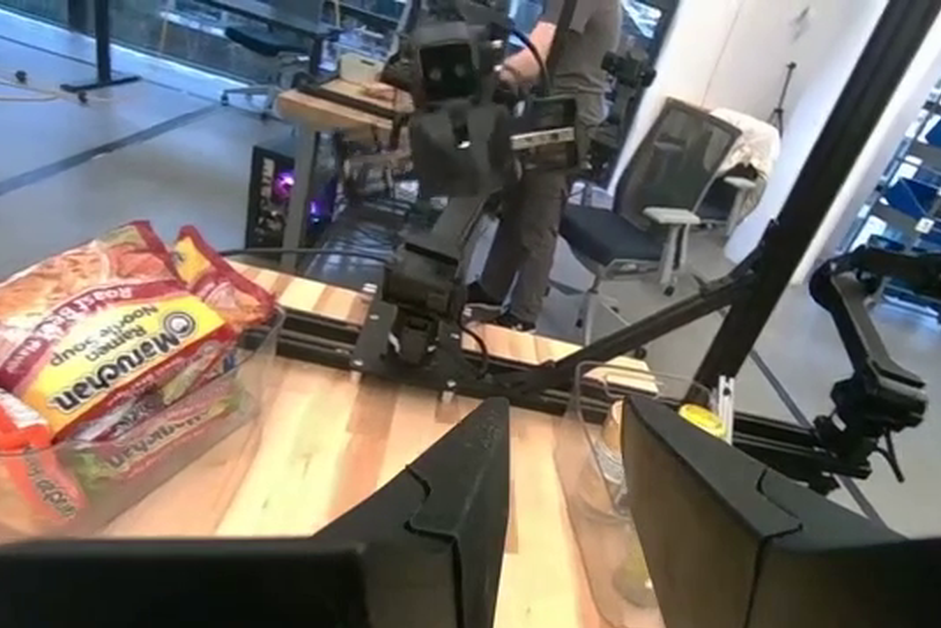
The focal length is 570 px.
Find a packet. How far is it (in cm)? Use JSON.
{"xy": [92, 336], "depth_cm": 37.7}
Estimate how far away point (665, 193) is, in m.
2.759
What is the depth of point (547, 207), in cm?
222.4
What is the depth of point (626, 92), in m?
1.792
